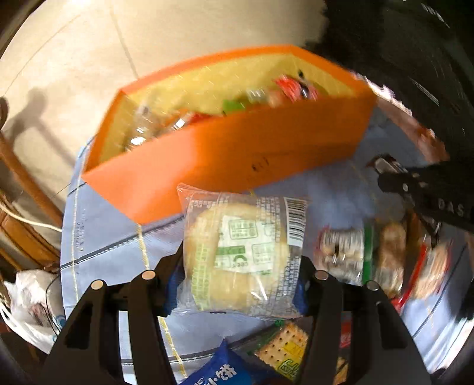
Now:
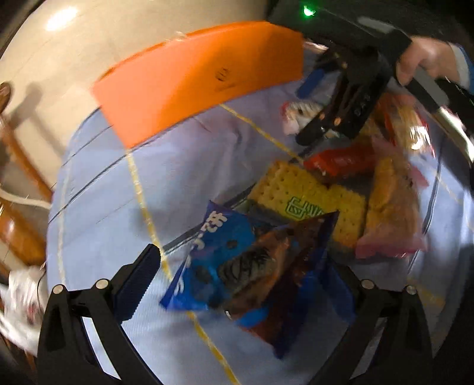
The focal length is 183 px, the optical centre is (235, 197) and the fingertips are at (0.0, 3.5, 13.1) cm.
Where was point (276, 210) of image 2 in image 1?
[272, 366]
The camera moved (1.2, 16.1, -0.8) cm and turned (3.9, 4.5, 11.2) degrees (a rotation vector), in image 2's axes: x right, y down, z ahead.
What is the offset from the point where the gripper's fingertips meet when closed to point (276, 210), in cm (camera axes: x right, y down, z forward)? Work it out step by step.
In image 1: (272, 366)
Lens distortion: too large to triangulate
Depth ≈ 14.0 cm
Right of the camera ≈ 3.3 cm
Down from the camera ≈ 1.0 cm
Offset = (right, down, depth) − fingertips = (3.3, 1.0, 14.0) − (0.0, 3.5, 13.1) = (3.3, -2.5, 0.9) cm
If I closed now, would that point be between the fingertips? no
